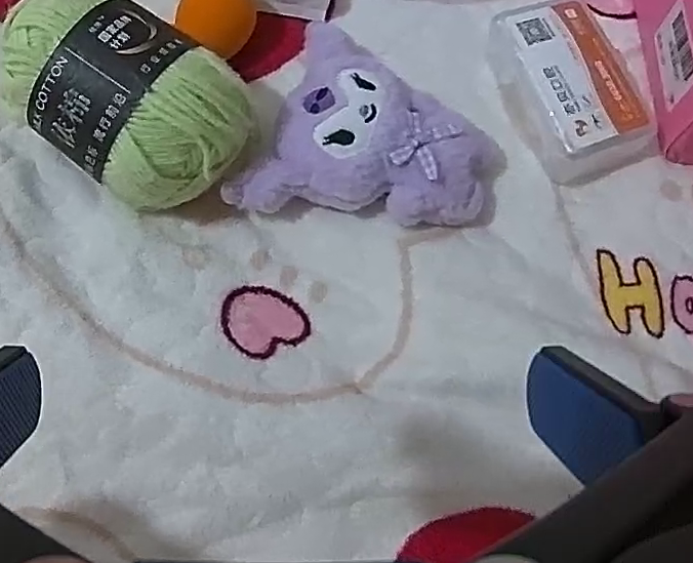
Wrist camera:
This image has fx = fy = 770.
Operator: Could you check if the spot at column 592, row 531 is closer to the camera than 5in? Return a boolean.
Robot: True
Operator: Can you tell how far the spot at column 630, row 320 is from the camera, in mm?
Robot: Around 356mm.
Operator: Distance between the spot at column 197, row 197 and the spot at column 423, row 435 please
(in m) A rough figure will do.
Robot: Around 0.14m.
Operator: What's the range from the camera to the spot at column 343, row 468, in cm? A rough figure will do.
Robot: Around 31cm.
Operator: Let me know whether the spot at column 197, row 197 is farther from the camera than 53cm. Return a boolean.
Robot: False
